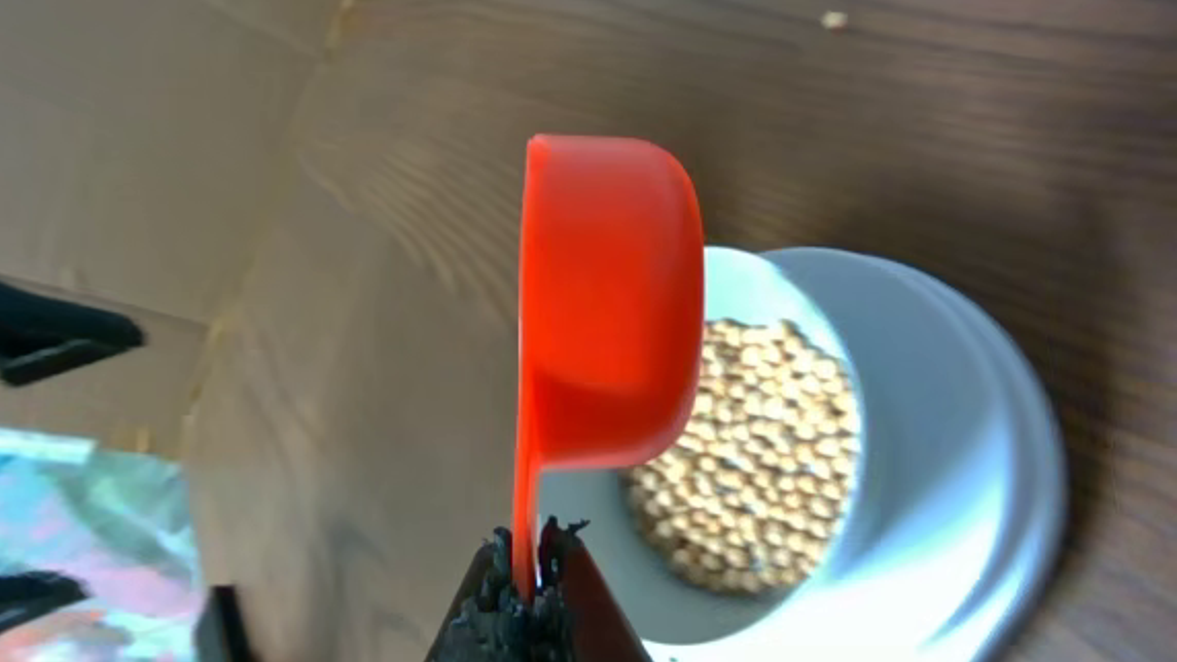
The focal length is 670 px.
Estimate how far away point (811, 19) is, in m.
0.294
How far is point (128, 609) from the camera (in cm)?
103.7
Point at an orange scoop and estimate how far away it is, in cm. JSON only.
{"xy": [612, 221], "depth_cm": 10.4}
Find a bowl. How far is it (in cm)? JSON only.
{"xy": [680, 615], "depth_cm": 20.7}
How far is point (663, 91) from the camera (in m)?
0.356
